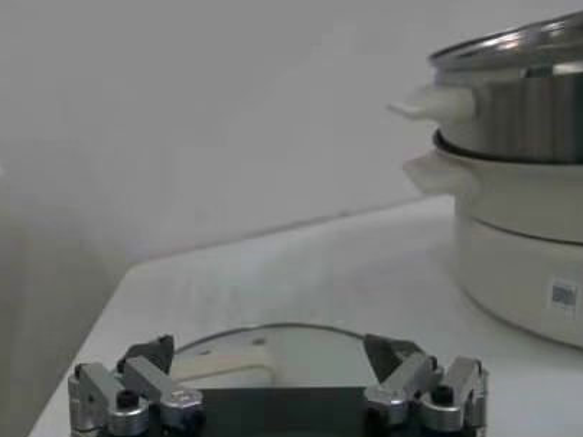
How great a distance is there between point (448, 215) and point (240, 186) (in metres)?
0.295

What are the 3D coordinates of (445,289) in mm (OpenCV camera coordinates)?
(152, 71, 486)

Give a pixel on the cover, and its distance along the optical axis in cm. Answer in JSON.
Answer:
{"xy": [256, 352], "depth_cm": 41.6}

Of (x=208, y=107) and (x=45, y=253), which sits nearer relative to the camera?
(x=208, y=107)

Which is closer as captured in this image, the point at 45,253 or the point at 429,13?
the point at 429,13

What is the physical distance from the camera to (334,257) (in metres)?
0.606

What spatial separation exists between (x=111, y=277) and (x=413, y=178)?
530 mm

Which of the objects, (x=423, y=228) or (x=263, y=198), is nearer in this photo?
(x=423, y=228)

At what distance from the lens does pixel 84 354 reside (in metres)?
0.504

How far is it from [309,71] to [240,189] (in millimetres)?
196

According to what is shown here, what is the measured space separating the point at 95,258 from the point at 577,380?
64.9 centimetres

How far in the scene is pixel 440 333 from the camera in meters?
0.419

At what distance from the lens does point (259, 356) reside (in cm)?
40.5

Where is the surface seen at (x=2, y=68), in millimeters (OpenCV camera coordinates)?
(-415, -216, 646)

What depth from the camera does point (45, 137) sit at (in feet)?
2.222

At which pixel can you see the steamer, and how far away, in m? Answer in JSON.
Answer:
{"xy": [573, 108], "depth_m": 0.301}

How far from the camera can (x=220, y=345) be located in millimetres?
457

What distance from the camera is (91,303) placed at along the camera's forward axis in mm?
758

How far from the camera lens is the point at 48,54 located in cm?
64.5
